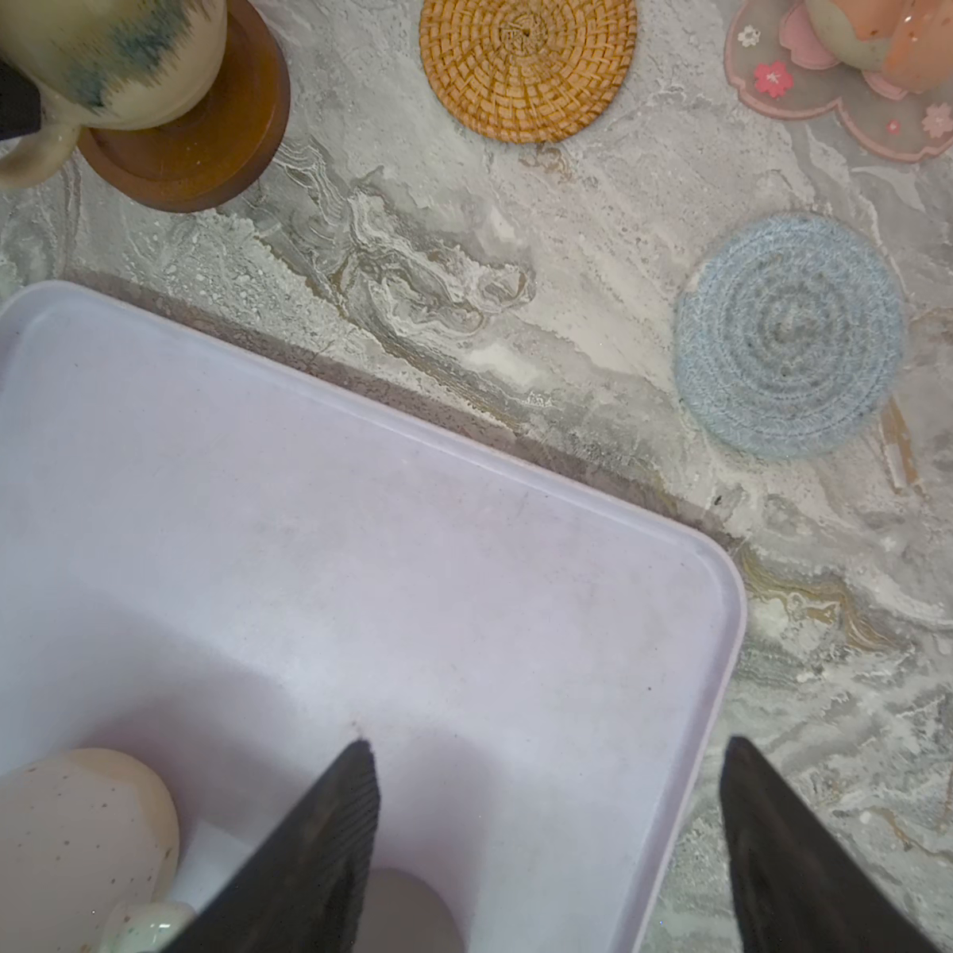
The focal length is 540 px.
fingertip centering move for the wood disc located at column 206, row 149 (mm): 167 left, 101 up
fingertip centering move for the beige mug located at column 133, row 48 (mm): 151 left, 128 up
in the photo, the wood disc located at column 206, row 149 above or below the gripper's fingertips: above
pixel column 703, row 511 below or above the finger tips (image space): above
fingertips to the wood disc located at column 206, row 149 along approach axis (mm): 237
